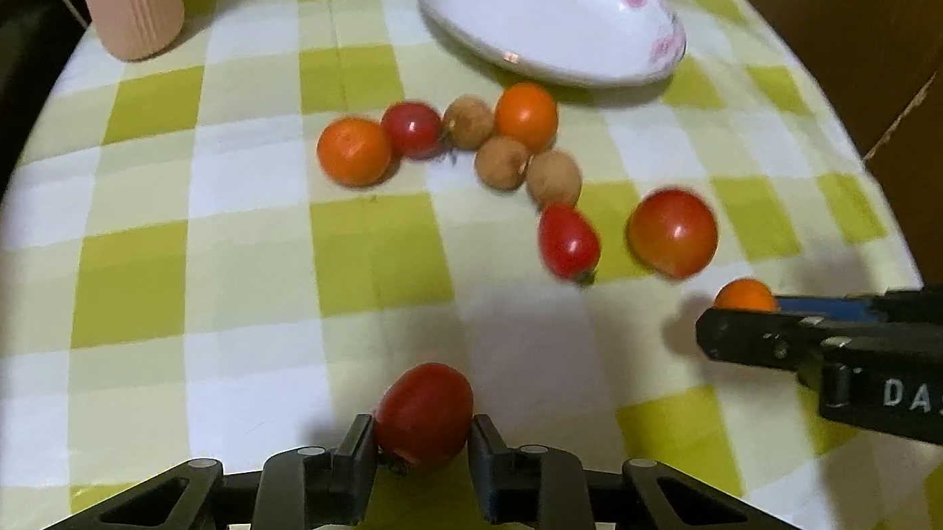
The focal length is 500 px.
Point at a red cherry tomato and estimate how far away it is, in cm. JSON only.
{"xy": [425, 423], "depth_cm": 14.1}
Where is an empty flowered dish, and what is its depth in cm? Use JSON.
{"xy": [545, 10], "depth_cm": 28.7}
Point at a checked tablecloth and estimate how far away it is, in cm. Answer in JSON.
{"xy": [266, 234], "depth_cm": 20.4}
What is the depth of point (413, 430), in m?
0.14
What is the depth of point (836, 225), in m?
0.25
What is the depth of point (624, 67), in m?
0.27
